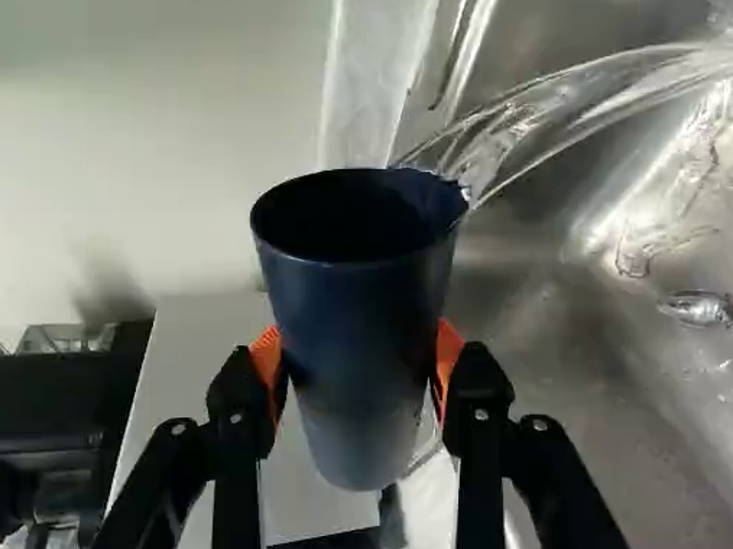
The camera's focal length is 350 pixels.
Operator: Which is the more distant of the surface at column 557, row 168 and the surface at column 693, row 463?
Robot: Looking at the surface at column 557, row 168 and the surface at column 693, row 463, the one further back is the surface at column 557, row 168.
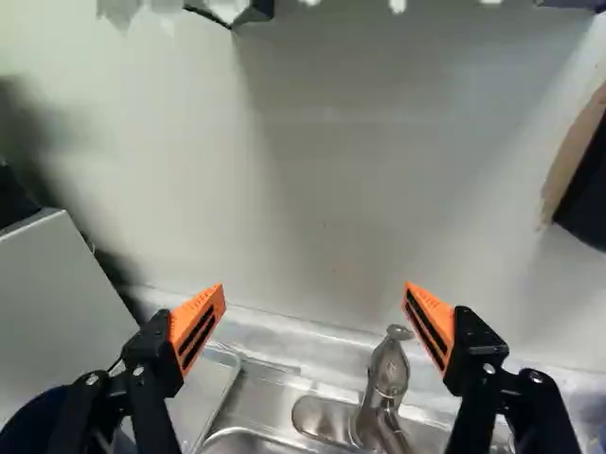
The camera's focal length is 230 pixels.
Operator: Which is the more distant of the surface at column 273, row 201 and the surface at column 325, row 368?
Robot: Looking at the surface at column 273, row 201 and the surface at column 325, row 368, the one further back is the surface at column 325, row 368.
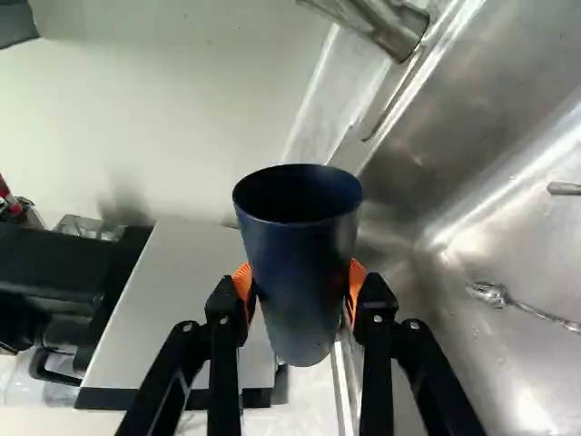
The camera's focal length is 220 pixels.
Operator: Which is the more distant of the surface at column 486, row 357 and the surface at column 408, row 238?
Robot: Looking at the surface at column 486, row 357 and the surface at column 408, row 238, the one further back is the surface at column 408, row 238.
